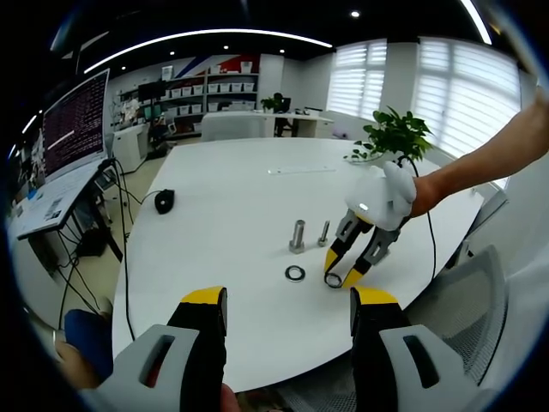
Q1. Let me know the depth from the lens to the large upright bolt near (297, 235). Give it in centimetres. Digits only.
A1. 33.5

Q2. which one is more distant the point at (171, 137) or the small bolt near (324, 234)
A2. point at (171, 137)

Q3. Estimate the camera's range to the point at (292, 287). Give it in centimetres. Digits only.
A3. 28.7

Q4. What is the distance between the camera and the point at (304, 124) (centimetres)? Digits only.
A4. 315.2

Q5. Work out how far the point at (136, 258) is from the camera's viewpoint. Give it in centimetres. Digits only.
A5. 28.0

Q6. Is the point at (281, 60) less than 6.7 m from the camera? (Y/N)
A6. Y

